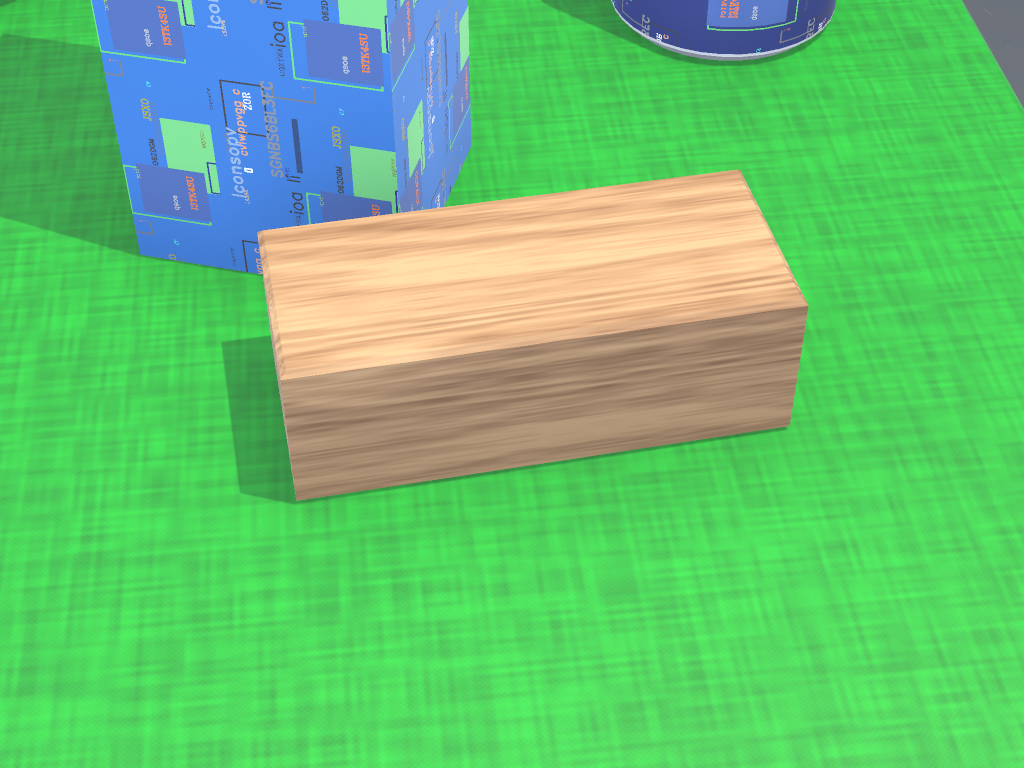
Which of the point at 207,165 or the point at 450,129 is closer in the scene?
the point at 207,165

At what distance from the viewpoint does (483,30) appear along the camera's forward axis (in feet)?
1.822

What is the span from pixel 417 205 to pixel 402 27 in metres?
0.058

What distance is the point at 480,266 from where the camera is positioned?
403 mm

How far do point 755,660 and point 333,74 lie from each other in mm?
171

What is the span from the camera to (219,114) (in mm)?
431

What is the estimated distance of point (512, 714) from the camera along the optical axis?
36.2 cm

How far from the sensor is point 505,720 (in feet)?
1.184

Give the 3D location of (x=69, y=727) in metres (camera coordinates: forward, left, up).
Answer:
(0.360, 0.093, -0.072)

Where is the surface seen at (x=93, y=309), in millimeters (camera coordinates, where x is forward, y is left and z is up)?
(456, 112, 20)

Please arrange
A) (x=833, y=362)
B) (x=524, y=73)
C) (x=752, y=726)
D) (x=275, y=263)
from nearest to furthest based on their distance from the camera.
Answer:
(x=752, y=726) → (x=275, y=263) → (x=833, y=362) → (x=524, y=73)

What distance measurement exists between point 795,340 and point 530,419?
0.214 feet

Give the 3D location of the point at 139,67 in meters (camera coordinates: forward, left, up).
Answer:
(0.427, 0.093, 0.079)

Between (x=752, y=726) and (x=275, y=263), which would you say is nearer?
(x=752, y=726)

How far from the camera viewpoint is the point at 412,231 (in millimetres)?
412

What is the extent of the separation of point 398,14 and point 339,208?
5.8 cm

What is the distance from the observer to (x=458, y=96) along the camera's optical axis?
482mm

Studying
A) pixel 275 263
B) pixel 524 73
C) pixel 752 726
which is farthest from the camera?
pixel 524 73

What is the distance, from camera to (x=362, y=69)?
411 millimetres

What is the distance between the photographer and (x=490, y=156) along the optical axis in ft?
1.659

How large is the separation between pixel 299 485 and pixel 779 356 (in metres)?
0.117

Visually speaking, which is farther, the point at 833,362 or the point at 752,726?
the point at 833,362

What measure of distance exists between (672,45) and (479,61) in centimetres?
6.1
